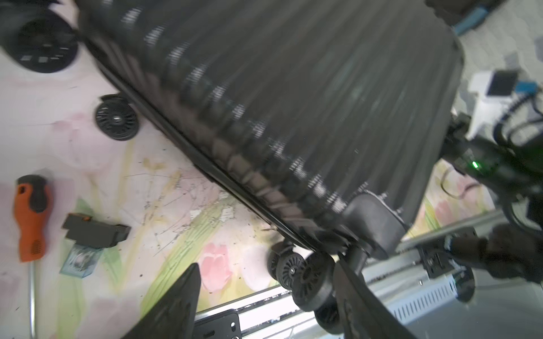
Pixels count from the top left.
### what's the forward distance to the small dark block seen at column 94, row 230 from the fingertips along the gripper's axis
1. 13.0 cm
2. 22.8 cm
1.

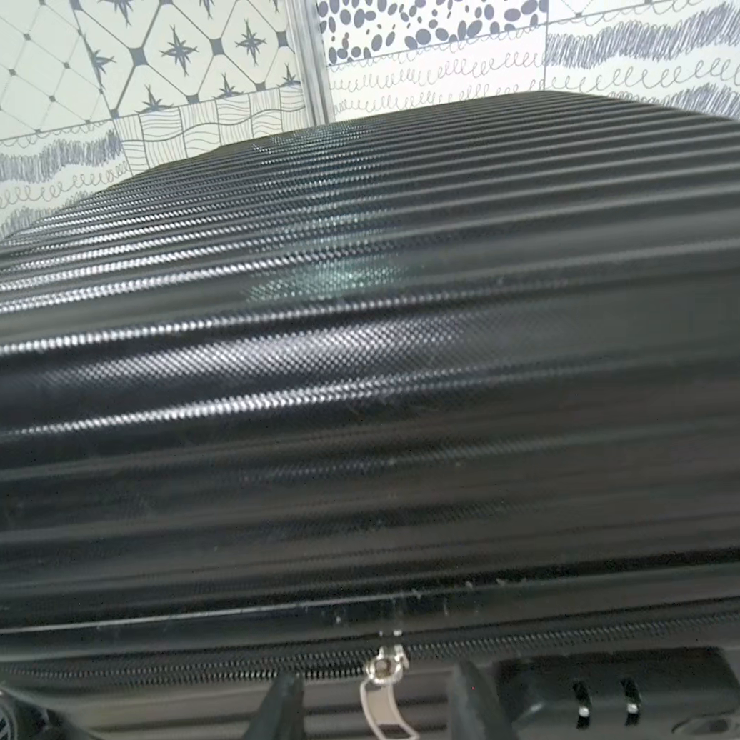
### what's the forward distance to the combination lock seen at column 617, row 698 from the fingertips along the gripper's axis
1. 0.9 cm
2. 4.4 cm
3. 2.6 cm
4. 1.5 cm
2.

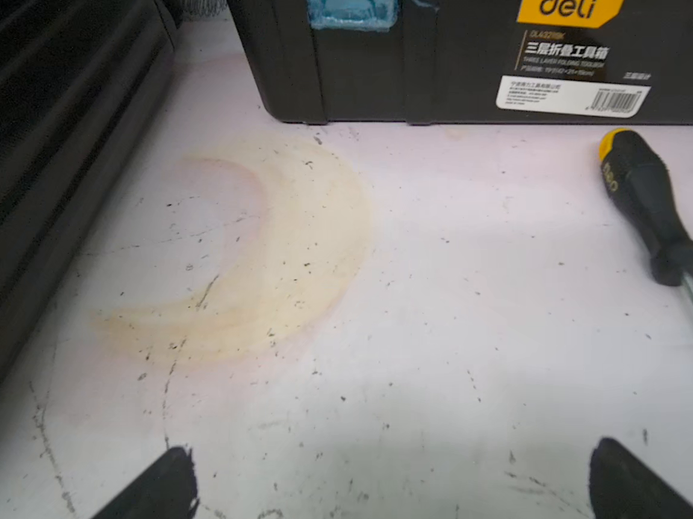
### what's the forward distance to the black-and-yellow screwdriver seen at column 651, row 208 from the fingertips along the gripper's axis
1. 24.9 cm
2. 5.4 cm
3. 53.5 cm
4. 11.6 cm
4.

